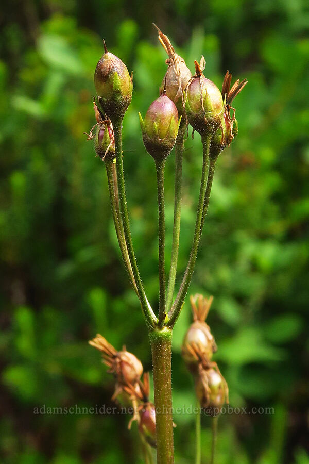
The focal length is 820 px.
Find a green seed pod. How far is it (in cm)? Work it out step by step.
Position in the image: (226, 119)
Opposite edges: (216, 157), (230, 75)
Size in pixels = sqrt((230 - 216)^2 + (157 - 75)^2) = 83 px
Real size: about 1.3 cm
Depth = focal length * real size / size in pixels = 820 * 1.3 / 83 = 12.8 cm
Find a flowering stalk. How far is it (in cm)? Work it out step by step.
Position in the image: (126, 225)
Opposite edges: (114, 121), (150, 326)
Size in pixels = sqrt((150 - 114)^2 + (326 - 121)^2) = 208 px
Real size: about 3.0 cm
Depth = focal length * real size / size in pixels = 820 * 3.0 / 208 = 11.8 cm
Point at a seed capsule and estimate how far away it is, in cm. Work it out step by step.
Position in the image: (174, 75)
Opposite edges: (154, 24), (183, 116)
Size in pixels = sqrt((183 - 154)^2 + (116 - 24)^2) = 96 px
Real size: about 1.5 cm
Depth = focal length * real size / size in pixels = 820 * 1.5 / 96 = 12.8 cm
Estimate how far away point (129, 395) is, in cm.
14.2
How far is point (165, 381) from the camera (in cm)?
12.4
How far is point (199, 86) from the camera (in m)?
0.120
